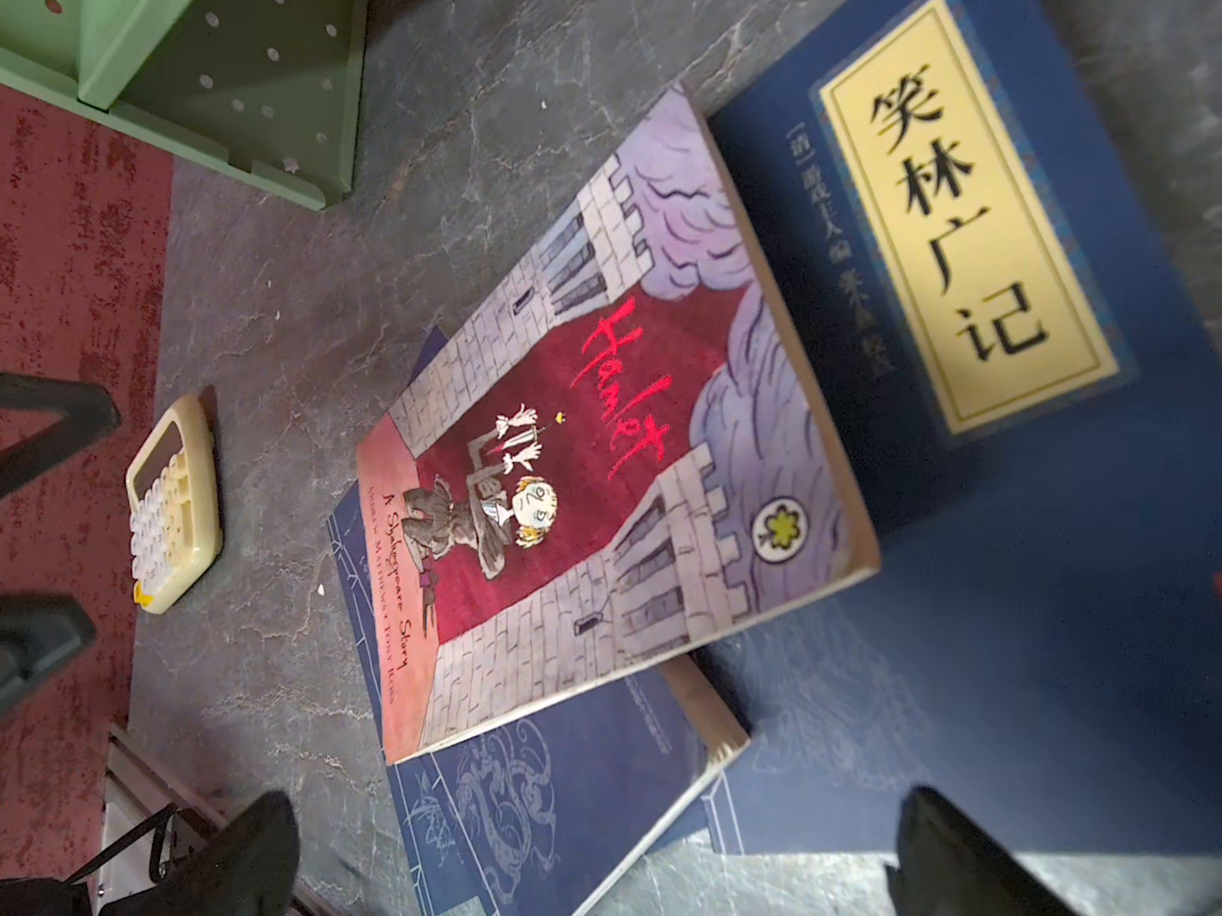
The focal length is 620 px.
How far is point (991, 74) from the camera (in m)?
0.136
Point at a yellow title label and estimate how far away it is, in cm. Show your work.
Pixel: (996, 308)
Edges: (871, 47), (1037, 404)
Apparent size = √((1037 - 871)² + (404 - 47)²) = 394 px
Physical size ≈ 9.1 cm
Distance = focal length · physical size / apparent size = 620 · 9.1 / 394 = 14.3 cm
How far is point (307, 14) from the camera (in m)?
0.343
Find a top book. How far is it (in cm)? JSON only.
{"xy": [608, 488], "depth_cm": 17.0}
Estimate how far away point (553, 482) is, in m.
0.188
